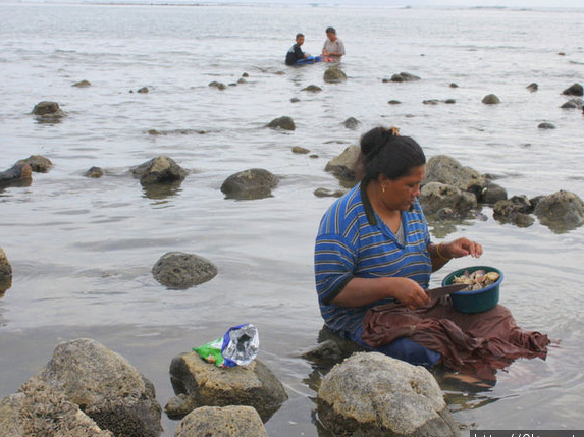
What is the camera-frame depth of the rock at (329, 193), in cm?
945.3
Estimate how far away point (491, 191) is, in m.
9.172
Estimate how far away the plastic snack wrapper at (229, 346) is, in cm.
439.8
